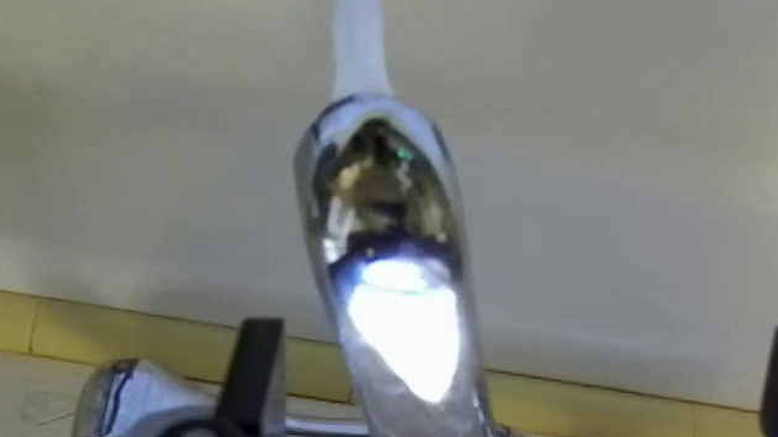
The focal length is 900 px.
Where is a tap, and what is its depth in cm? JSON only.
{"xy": [375, 170], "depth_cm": 15.4}
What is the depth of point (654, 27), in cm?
51.7
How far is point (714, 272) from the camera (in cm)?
51.2
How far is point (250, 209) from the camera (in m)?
0.475
